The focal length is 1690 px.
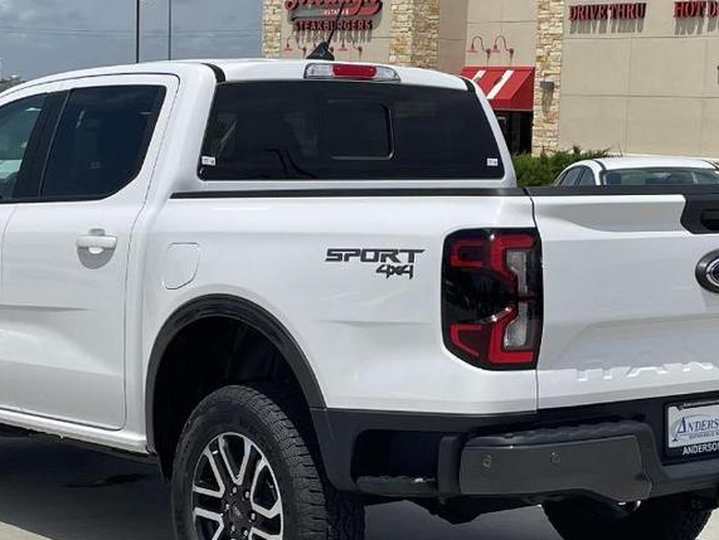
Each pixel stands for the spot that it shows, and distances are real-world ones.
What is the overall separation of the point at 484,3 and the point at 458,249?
44714mm

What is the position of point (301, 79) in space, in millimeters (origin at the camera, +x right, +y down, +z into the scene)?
(-234, -766, 6846)

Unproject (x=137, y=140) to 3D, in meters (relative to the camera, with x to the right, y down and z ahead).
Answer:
(-0.87, -0.51, 6.63)

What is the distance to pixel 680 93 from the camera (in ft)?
138

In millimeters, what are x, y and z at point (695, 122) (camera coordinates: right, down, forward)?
(8229, -3602, 41659)

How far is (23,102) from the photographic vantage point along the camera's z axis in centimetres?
734

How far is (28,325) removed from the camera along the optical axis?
22.7 feet

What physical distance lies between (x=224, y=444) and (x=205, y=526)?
0.37 meters

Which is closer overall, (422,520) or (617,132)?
(422,520)

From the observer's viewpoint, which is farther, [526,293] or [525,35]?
[525,35]

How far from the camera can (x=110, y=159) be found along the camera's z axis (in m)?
6.70

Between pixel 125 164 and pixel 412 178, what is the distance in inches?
48.7

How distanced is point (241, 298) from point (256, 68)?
1288 mm

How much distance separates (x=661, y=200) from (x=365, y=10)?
151ft

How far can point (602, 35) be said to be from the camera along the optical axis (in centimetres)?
4406

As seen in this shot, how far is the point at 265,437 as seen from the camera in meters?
5.70

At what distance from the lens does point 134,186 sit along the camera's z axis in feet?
21.2

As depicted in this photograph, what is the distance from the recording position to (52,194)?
6.93 metres

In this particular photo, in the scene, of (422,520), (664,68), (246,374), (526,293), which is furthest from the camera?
(664,68)

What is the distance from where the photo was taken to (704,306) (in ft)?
18.4

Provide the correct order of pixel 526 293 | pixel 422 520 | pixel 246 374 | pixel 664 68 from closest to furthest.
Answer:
pixel 526 293, pixel 246 374, pixel 422 520, pixel 664 68

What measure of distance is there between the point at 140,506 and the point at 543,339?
134 inches

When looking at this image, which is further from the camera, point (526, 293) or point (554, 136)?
point (554, 136)
